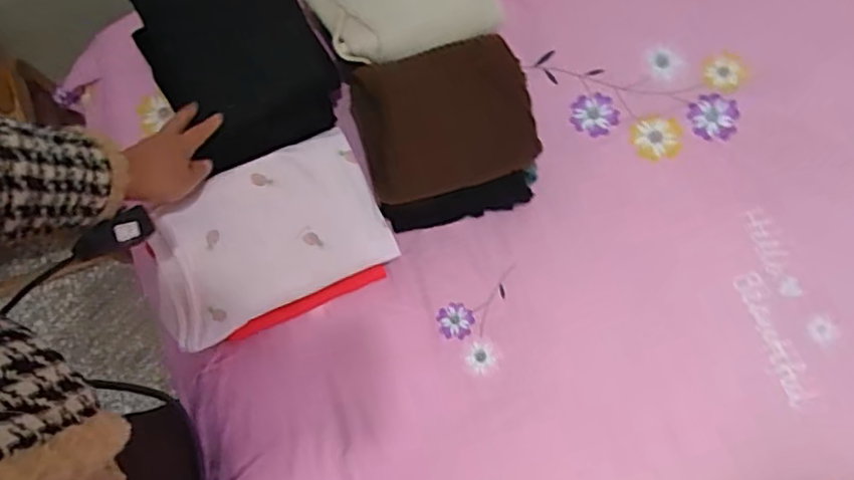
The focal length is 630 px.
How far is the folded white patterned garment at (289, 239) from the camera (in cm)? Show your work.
Opposite edges: (158, 295), (372, 192)
Real span ~ 27.4 cm
Apparent span = sqrt((372 - 158)**2 + (295 - 192)**2) = 237 px
Distance from the camera = focal length * real span / apparent span = 630 * 27.4 / 237 = 72.8 cm
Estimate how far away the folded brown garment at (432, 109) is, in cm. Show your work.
Opposite edges: (360, 140), (530, 98)
Real span ~ 21.0 cm
Apparent span = sqrt((530 - 360)**2 + (140 - 98)**2) = 175 px
Distance from the camera = focal length * real span / apparent span = 630 * 21.0 / 175 = 75.6 cm
